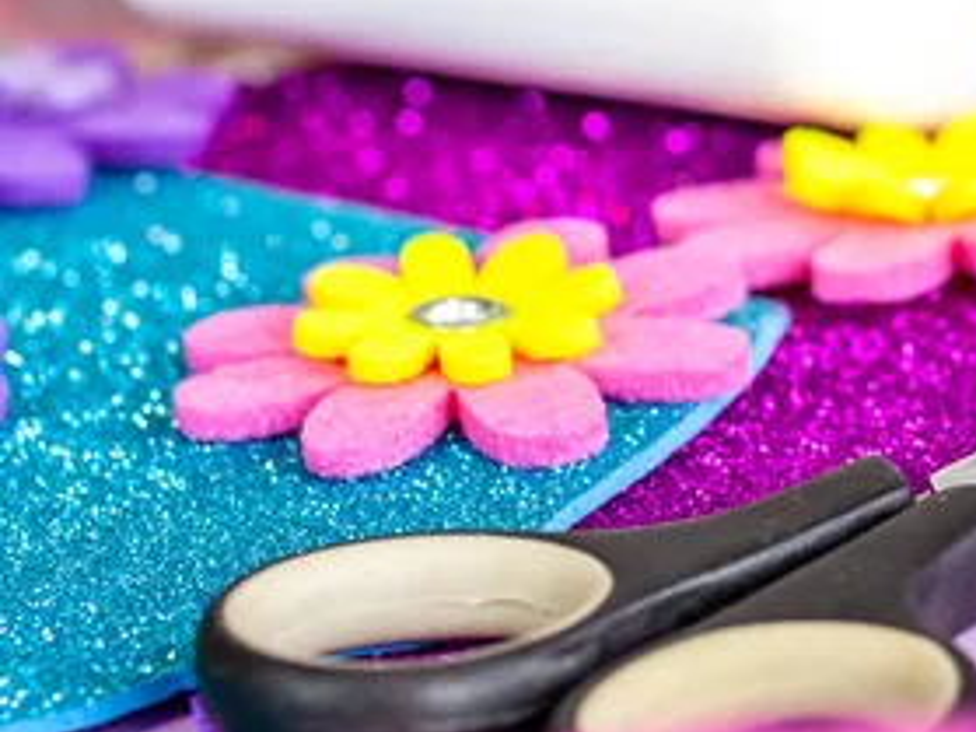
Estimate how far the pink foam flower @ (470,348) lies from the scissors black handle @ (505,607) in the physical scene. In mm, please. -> 53
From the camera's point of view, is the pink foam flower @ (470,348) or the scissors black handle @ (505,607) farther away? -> pink foam flower
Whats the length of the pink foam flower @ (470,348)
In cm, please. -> 5.1
